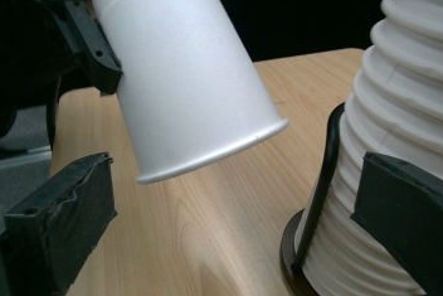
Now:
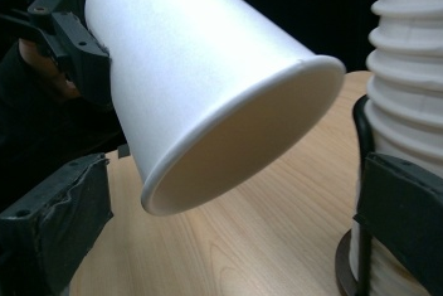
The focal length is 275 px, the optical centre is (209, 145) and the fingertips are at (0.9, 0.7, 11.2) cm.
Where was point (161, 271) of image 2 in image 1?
[130, 217]
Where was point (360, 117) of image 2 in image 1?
[333, 127]
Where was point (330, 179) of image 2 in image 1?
[299, 158]
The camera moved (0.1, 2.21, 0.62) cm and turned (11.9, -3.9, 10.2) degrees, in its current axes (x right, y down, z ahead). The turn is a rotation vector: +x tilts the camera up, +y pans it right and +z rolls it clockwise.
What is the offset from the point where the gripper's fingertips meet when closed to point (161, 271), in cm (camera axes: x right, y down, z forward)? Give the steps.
Match in image 1: (130, 217)
Lens distortion: small
With the camera's turn undone = (130, 217) rotated by (-11.9, 3.9, -10.2) degrees = (164, 293)
Disparity in y = 293 - 271 = 22 px
Pixels from centre = 293 - 145 = 148 px
Depth = (focal length * move down - pixels from centre * move ahead) / disparity = (275 * 2.21 - 148 * 0.62) / 22 = (607.75 - 91.76) / 22 = 515.99 / 22 = 23.5 cm
Right of the camera = (x - centre x) * depth / focal length = (161 - 209) * 23.5 / 275 = -4.1 cm
Down from the camera = (y - centre y) * depth / focal length = (271 - 145) * 23.5 / 275 = 10.8 cm
Offset = (right, down, depth) - fingertips = (-4.1, 10.8, 23.5) - (0.9, 0.7, 11.2) = (-5.0, 10.1, 12.3) cm
Would closing now pinch that exact spot? no
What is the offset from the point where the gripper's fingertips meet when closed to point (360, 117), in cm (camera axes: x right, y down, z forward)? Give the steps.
Match in image 1: (333, 127)
Lens distortion: small
With the camera's turn undone = (333, 127) rotated by (-11.9, 3.9, -10.2) degrees = (356, 160)
Disparity in y = 160 - 117 = 43 px
Pixels from centre = 160 - 145 = 15 px
Depth = (focal length * move down - pixels from centre * move ahead) / disparity = (275 * 2.21 - 15 * 0.62) / 43 = (607.75 - 9.3) / 43 = 598.45 / 43 = 13.9 cm
Right of the camera = (x - centre x) * depth / focal length = (360 - 209) * 13.9 / 275 = 7.6 cm
Down from the camera = (y - centre y) * depth / focal length = (117 - 145) * 13.9 / 275 = -1.4 cm
Offset = (right, down, depth) - fingertips = (7.6, -1.4, 13.9) - (0.9, 0.7, 11.2) = (6.7, -2.1, 2.7) cm
Would closing now pinch that exact spot? no
